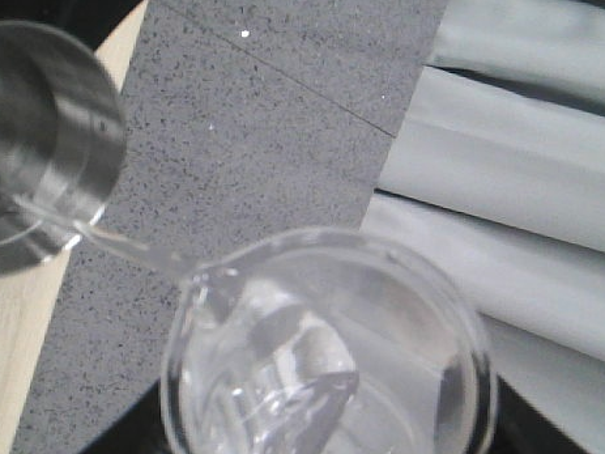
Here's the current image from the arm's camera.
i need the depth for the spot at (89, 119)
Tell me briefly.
Roughly 133 millimeters.

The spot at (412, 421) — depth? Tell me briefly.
118 millimeters or so.

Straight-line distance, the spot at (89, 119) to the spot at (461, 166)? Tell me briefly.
That's roughly 448 millimeters.

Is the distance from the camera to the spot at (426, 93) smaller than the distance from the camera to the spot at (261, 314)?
nope

